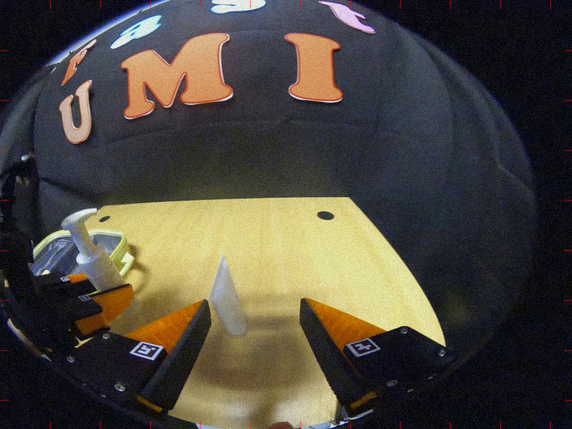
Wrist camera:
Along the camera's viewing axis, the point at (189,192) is 612 mm out.
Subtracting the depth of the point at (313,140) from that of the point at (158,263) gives -181 mm.
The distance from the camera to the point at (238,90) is 411 mm.
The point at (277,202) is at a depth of 632 mm.
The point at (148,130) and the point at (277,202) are 509 mm apart.
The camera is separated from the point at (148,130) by 429 mm.
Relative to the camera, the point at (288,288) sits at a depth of 329 mm.
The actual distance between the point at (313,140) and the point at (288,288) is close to 463 mm.
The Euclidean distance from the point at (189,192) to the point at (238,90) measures 422 mm.
